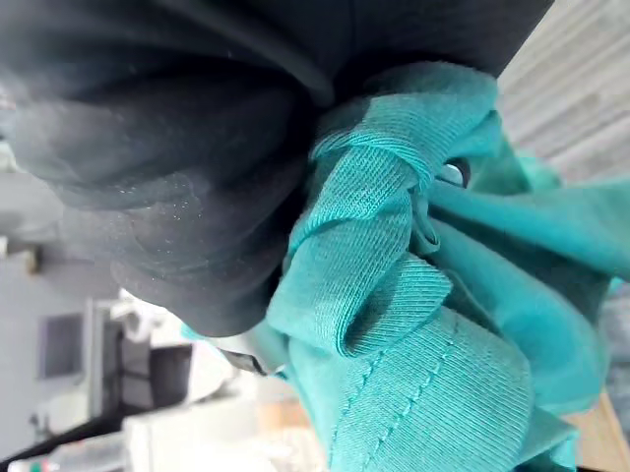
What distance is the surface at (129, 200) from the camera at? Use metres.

0.063 metres

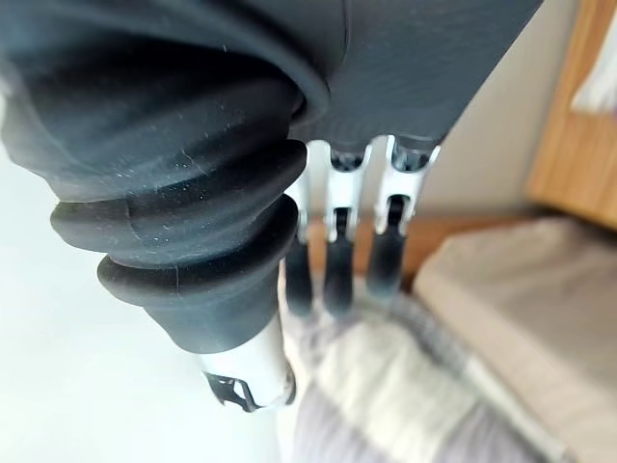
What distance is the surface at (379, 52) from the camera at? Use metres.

0.054 metres

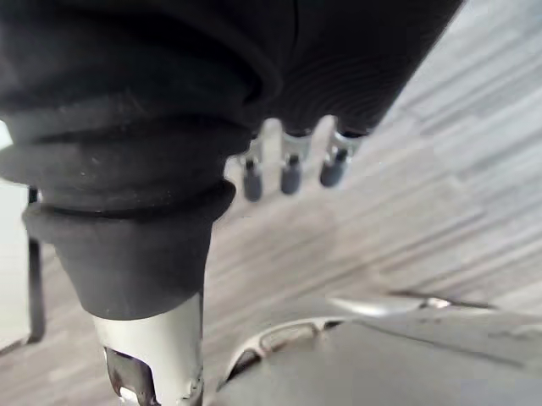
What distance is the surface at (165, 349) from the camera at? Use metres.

0.078 metres

